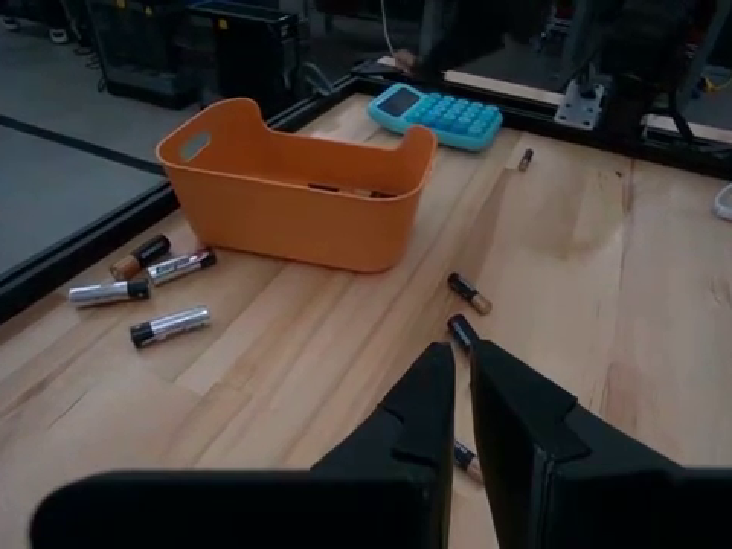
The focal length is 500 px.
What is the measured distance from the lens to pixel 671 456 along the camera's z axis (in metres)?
0.277

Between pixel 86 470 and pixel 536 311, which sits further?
pixel 536 311

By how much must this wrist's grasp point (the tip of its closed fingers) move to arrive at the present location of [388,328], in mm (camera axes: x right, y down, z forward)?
(-3, 19, 247)

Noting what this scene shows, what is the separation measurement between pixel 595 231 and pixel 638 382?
18.5 centimetres

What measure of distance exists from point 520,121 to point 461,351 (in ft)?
1.354

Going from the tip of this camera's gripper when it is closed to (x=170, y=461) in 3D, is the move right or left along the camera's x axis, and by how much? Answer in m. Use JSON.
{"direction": "left", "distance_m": 0.125}

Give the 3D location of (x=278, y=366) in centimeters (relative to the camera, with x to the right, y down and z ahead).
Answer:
(-5.6, 6.0, 32.7)

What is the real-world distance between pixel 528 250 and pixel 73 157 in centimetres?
237.2

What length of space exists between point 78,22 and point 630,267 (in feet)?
12.466

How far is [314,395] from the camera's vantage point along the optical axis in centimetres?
30.9

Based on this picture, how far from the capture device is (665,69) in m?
0.524

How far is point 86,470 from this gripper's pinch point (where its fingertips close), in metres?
0.247

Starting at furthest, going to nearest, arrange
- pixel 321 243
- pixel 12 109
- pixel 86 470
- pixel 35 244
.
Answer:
pixel 12 109 > pixel 35 244 > pixel 321 243 > pixel 86 470

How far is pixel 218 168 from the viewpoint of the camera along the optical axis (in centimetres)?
45.8

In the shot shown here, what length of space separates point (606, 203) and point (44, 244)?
1.865m

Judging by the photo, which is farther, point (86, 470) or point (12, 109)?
point (12, 109)

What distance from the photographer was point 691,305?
381 millimetres

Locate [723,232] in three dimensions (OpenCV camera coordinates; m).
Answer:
(0.363, -0.043, 0.467)

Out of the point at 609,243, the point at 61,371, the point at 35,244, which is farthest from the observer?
the point at 35,244

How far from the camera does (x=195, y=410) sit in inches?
11.80

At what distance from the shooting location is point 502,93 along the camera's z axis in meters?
0.697

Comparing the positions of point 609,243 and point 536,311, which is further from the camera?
point 609,243

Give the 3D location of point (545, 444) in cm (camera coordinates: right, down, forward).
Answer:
(2.3, 2.2, 6.1)

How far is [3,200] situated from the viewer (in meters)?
1.996

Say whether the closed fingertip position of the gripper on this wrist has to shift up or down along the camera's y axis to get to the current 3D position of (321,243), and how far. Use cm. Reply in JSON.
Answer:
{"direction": "up", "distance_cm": 4.4}

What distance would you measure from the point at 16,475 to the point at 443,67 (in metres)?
0.409

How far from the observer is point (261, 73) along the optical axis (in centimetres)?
232.8
